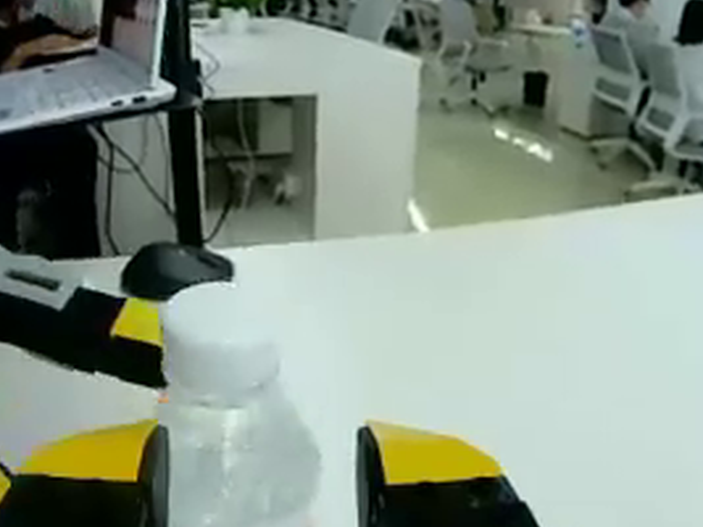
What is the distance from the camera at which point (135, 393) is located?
1.171 feet

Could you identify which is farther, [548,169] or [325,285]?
[548,169]

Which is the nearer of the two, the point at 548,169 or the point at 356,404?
the point at 356,404

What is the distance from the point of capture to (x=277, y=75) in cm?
182.4

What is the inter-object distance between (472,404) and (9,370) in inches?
13.15

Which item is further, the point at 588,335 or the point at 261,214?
the point at 261,214

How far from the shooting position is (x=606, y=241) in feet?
2.007

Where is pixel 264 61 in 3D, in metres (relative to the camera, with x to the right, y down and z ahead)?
(-0.288, -0.691, 1.814)

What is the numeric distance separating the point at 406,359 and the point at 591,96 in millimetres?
3850

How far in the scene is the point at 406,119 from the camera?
2.068m

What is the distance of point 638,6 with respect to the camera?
9.364ft

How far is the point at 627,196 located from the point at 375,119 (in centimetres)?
186.0

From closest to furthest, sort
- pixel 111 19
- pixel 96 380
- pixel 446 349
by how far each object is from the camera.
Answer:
pixel 96 380 < pixel 446 349 < pixel 111 19

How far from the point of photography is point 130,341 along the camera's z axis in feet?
0.623

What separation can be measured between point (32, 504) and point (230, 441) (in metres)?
0.084

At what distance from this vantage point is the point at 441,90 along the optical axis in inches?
181.95

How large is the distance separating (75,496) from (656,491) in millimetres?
345

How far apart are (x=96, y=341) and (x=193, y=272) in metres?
0.273

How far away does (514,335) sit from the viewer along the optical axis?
0.448m

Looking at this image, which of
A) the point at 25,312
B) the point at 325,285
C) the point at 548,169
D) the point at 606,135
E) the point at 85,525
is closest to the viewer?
the point at 85,525

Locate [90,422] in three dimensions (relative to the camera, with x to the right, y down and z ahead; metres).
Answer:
(-0.163, 0.109, 0.325)

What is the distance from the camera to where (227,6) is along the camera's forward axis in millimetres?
2726

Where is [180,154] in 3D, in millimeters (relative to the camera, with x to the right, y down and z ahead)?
(-244, -155, 763)
